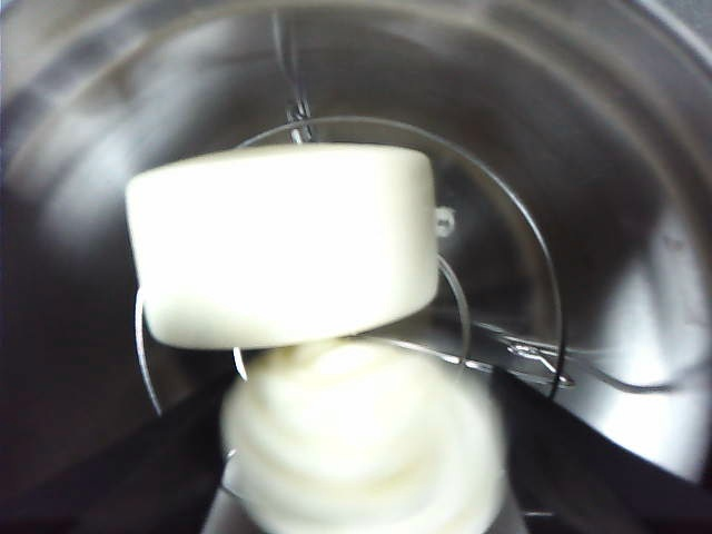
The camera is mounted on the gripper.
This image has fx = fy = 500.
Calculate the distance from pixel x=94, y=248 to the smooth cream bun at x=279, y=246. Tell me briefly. Straight-line distance, pixel x=94, y=248 to the smooth cream bun at x=279, y=246: 10.2 centimeters.
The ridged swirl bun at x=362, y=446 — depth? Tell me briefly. In this image, the depth of the ridged swirl bun at x=362, y=446 is roughly 9.9 centimeters.
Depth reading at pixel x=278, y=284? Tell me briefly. The distance from the camera to pixel x=278, y=284 is 8.4 centimeters.
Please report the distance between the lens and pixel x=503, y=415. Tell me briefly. Measured from the camera, pixel x=503, y=415 is 11.0 centimeters away.
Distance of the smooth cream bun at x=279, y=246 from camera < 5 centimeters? nope
